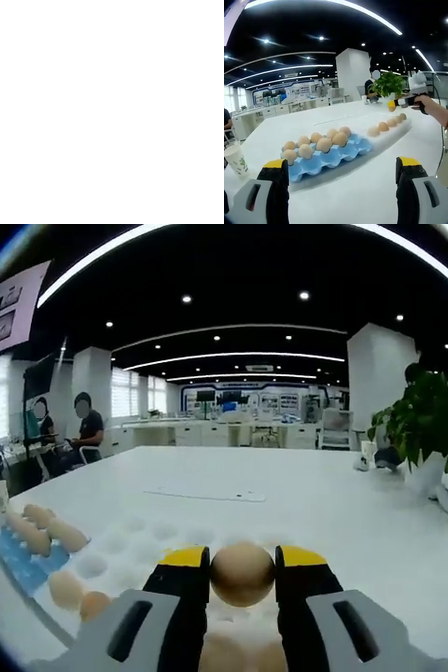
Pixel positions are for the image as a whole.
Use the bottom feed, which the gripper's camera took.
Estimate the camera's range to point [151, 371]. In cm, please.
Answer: 575.0
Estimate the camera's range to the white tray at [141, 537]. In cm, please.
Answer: 23.3
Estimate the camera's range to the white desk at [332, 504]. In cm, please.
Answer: 36.4
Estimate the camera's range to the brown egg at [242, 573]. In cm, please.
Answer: 8.5
